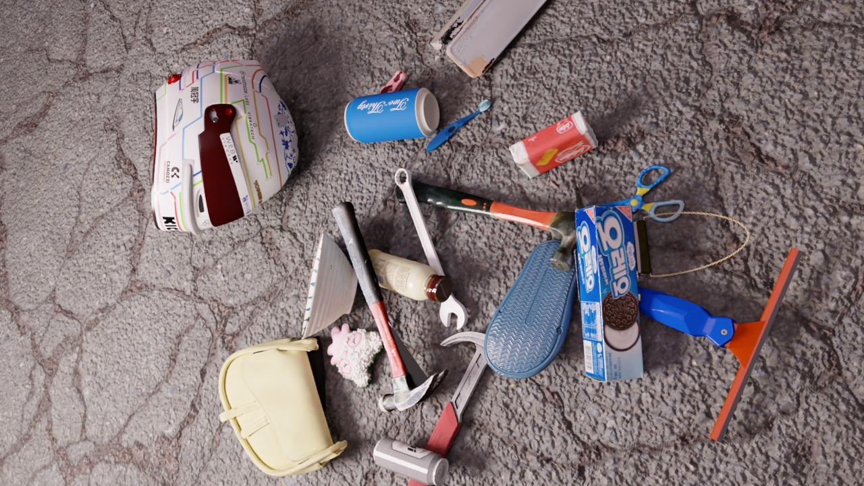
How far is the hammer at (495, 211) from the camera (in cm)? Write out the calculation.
Opposite edges: (417, 200), (575, 231)
Actual size parallel to the image plane: about 24.5 cm
Size in pixels = sqrt((575 - 417)^2 + (231 - 200)^2) = 161 px
Focal length: about 620 px
Depth = focal length * actual size / size in pixels = 620 * 24.5 / 161 = 94.3 cm
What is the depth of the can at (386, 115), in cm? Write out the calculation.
Opposite edges: (344, 121), (439, 109)
Actual size parallel to the image plane: about 16.0 cm
Size in pixels = sqrt((439 - 344)^2 + (121 - 109)^2) = 96 px
Depth = focal length * actual size / size in pixels = 620 * 16.0 / 96 = 103.3 cm
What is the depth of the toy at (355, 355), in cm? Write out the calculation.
Opposite edges: (375, 331), (355, 384)
Actual size parallel to the image plane: about 9.3 cm
Size in pixels = sqrt((375 - 355)^2 + (384 - 331)^2) = 57 px
Depth = focal length * actual size / size in pixels = 620 * 9.3 / 57 = 101.2 cm
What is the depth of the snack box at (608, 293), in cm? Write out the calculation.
Opposite edges: (602, 206), (612, 381)
Actual size parallel to the image plane: about 22.9 cm
Size in pixels = sqrt((612 - 602)^2 + (381 - 206)^2) = 175 px
Depth = focal length * actual size / size in pixels = 620 * 22.9 / 175 = 81.1 cm
